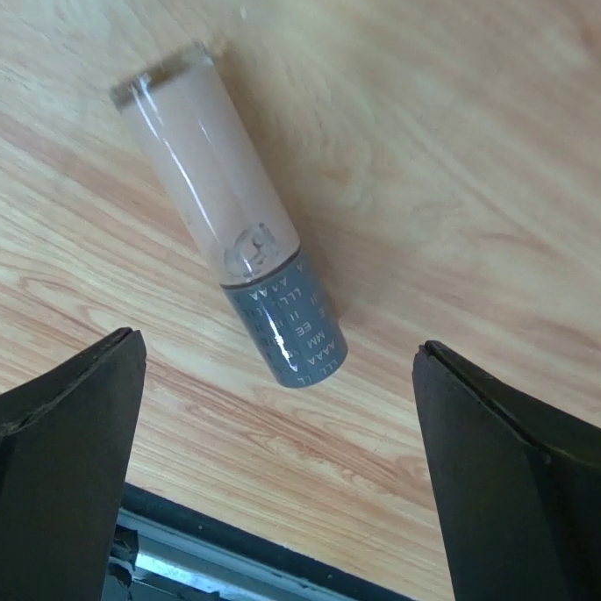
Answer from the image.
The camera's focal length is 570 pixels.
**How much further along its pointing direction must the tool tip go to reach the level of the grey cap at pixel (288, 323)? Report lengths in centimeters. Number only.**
2.9

